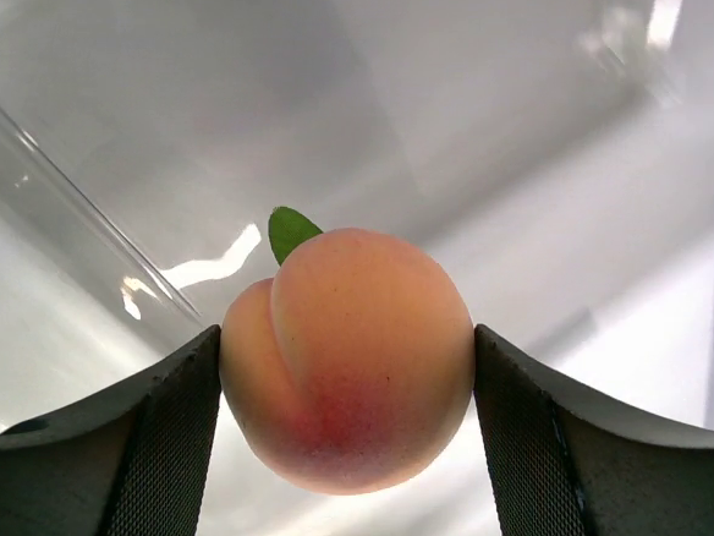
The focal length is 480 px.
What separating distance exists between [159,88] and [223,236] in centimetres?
7.9

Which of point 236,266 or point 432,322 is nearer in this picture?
point 432,322

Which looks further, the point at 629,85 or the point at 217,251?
the point at 629,85

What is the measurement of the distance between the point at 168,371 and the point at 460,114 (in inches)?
8.80

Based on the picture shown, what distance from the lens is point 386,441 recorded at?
0.11 m

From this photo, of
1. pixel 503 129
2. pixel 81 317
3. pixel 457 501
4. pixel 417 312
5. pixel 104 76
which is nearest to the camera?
pixel 417 312

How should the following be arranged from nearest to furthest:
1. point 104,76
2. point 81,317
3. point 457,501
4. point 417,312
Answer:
1. point 417,312
2. point 104,76
3. point 81,317
4. point 457,501

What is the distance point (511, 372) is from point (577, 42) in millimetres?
246

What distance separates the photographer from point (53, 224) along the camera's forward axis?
0.23 m

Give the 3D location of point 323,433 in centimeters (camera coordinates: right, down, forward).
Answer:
(-0.8, 3.9, 11.1)

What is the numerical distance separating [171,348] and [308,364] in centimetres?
19.9

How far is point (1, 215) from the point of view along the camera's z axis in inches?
8.47

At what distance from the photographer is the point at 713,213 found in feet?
1.37

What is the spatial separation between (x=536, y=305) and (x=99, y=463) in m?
0.37

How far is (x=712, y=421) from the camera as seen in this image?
632 mm

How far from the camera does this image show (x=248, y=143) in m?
0.24

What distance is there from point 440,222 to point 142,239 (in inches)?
6.87

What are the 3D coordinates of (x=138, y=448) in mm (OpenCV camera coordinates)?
(-39, 32, 84)

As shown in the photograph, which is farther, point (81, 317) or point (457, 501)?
point (457, 501)

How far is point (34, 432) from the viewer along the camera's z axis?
2.71 inches

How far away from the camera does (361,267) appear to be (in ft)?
0.40

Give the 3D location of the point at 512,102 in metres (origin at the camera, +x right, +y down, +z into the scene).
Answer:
(0.091, -0.097, 0.280)

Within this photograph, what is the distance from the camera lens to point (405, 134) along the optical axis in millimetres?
265
